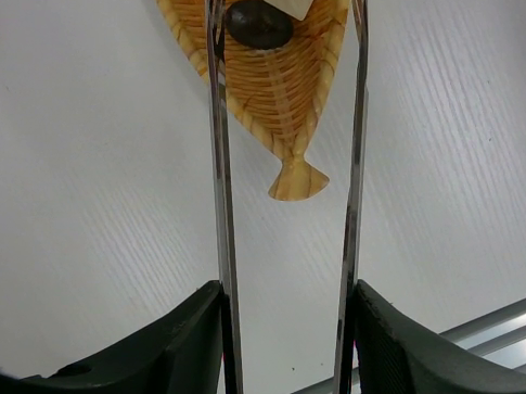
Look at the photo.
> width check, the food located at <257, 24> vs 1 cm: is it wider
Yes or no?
Yes.
